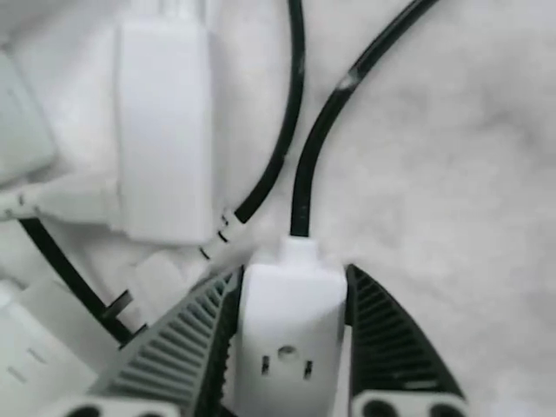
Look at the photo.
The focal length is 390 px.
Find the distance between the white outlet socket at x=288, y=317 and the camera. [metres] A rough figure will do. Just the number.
0.10
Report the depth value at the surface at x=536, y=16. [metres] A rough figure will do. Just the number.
0.08
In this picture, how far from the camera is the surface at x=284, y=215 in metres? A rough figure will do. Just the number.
0.10
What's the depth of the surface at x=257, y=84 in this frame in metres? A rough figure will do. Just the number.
0.09
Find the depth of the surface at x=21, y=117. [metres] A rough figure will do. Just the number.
0.10
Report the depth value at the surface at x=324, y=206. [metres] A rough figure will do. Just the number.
0.10
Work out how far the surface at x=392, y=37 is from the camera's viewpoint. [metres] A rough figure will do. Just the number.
0.09
